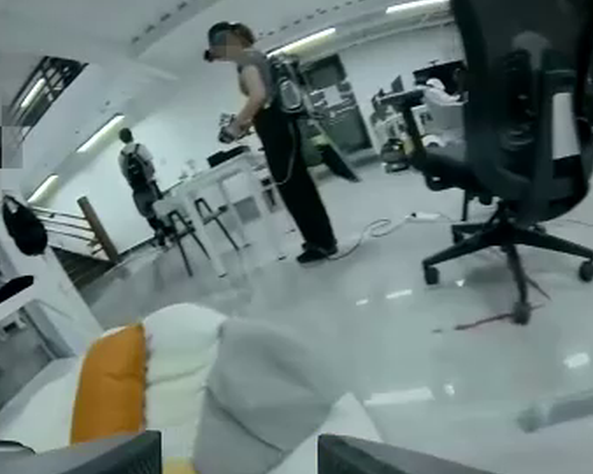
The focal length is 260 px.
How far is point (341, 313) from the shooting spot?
1.046 metres

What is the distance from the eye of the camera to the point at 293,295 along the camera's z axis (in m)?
1.324

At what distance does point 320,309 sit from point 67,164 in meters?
6.089

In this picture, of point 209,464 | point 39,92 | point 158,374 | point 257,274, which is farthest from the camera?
point 39,92

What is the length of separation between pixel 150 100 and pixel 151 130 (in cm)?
52.9

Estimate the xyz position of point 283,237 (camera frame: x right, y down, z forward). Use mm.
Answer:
(-117, 5, 2469)

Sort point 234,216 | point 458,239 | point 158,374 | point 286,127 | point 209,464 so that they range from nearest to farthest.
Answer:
point 209,464, point 158,374, point 458,239, point 286,127, point 234,216

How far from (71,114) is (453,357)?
5552 millimetres

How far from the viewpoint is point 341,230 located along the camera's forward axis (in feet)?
6.835

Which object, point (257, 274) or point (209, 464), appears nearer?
point (209, 464)

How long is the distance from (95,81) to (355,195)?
13.165ft

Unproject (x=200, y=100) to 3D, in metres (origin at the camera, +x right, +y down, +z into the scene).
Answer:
(-1.465, -2.325, 4.198)

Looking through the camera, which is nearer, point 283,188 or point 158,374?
point 158,374

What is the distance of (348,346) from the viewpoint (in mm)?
838

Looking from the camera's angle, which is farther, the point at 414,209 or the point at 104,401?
the point at 414,209

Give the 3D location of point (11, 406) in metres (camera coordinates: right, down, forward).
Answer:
(-1.352, 0.744, 0.633)

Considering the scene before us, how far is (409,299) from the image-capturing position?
98.7cm

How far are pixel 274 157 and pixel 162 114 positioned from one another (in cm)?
385.7

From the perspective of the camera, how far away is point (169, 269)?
96.38 inches

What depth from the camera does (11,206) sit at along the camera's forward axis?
0.699 metres

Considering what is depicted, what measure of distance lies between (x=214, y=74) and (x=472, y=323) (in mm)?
4770

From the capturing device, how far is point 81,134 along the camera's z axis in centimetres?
402.8

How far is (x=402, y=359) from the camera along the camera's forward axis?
71.8 centimetres
